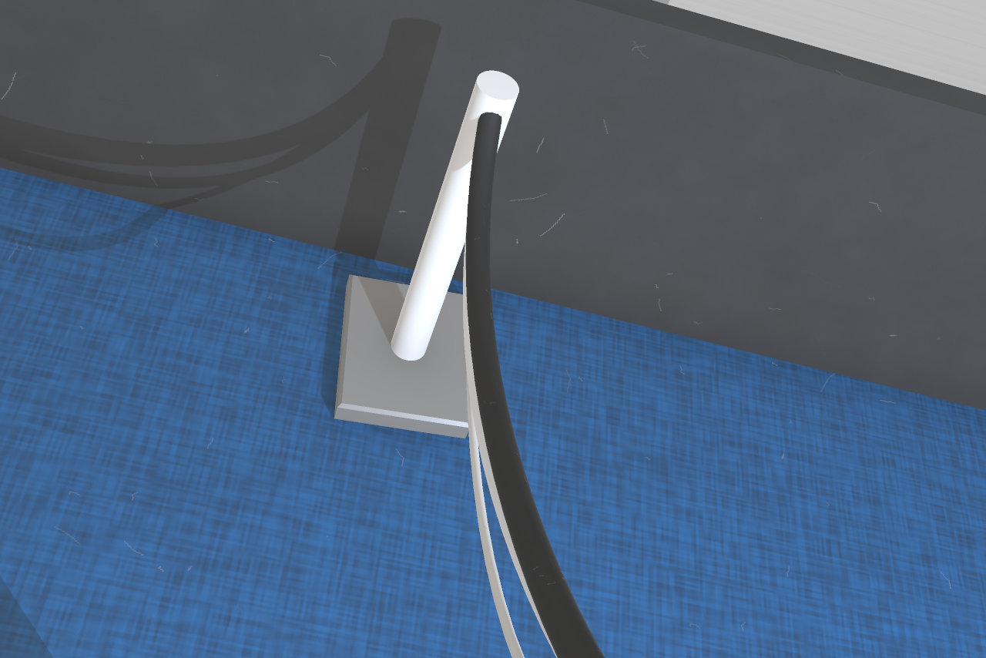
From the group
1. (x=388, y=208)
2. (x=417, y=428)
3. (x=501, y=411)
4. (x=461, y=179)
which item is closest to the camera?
(x=501, y=411)

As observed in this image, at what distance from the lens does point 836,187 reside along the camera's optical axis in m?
0.759

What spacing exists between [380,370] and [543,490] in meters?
0.118

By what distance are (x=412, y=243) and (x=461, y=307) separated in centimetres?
5.3

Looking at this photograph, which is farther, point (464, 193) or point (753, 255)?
point (753, 255)

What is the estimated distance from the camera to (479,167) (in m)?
0.624

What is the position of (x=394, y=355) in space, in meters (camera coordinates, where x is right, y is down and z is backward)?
(-0.059, 0.016, -0.770)

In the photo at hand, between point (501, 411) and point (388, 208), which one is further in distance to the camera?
point (388, 208)

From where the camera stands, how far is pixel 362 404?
2.430 feet

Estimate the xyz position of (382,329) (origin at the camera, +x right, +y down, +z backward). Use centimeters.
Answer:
(-6.6, 0.0, -78.0)

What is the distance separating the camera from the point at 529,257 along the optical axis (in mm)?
823

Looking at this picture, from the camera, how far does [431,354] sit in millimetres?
778

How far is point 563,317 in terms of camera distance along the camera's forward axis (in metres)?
0.847

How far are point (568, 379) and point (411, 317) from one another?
12.4 centimetres

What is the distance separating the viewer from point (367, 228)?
815 mm

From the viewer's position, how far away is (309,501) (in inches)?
27.89

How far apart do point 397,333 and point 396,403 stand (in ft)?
0.140

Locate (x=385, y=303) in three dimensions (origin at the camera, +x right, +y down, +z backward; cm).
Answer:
(-6.6, -1.5, -79.4)

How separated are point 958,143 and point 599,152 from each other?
0.201 m

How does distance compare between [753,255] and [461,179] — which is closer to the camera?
[461,179]

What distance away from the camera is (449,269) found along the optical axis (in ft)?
2.340

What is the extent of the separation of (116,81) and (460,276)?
24.2 centimetres

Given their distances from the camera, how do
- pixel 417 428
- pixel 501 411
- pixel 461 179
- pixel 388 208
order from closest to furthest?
pixel 501 411, pixel 461 179, pixel 417 428, pixel 388 208
